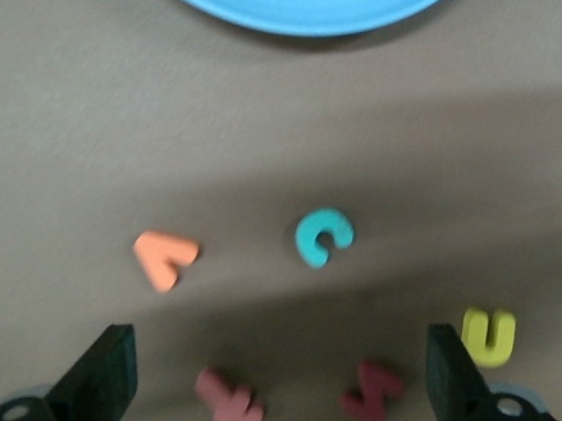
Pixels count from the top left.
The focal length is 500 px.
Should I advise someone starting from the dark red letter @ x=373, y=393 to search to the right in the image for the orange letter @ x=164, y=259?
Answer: no
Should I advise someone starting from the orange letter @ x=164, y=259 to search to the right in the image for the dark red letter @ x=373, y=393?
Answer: yes
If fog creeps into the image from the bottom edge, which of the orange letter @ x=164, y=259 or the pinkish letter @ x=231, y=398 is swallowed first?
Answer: the pinkish letter
